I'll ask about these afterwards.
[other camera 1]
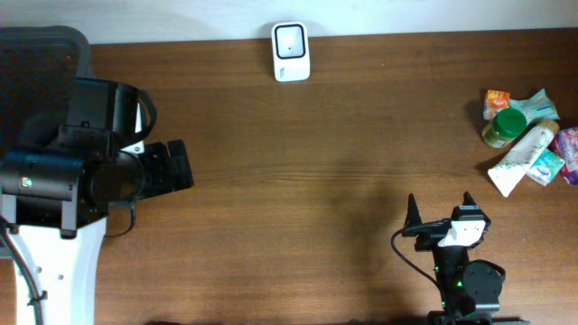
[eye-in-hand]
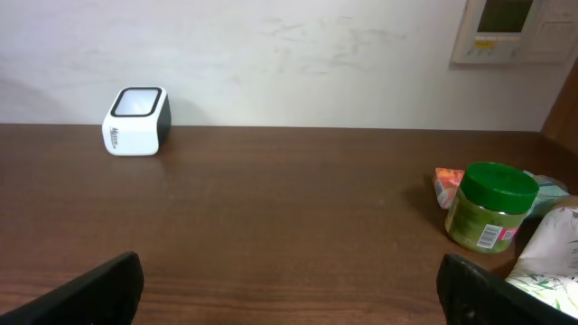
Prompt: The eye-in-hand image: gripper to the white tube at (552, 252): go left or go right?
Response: right

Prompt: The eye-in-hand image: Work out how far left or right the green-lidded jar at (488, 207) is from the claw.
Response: right by 20 cm

